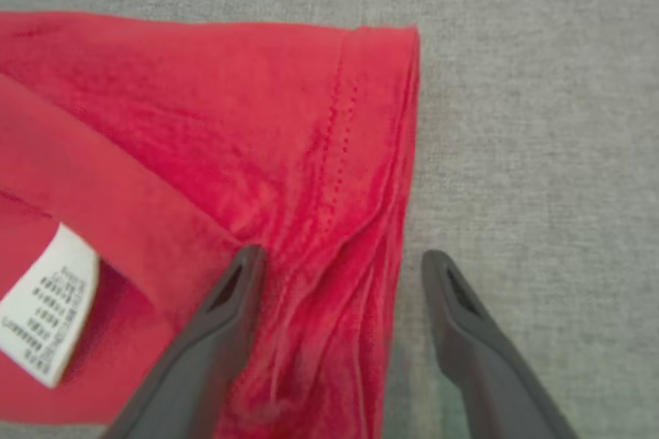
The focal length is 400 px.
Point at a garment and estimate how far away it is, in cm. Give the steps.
Location: (197, 140)
Endpoints: (97, 422), (122, 19)
Span in the image = √((122 - 97)² + (422 - 19)²) = 404 px
Actual span ≈ 11.3 cm
Depth = focal length · actual span / span in the image = 400 · 11.3 / 404 = 11.2 cm
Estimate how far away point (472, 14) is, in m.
0.123
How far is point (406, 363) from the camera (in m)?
0.097
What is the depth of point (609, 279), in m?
0.097
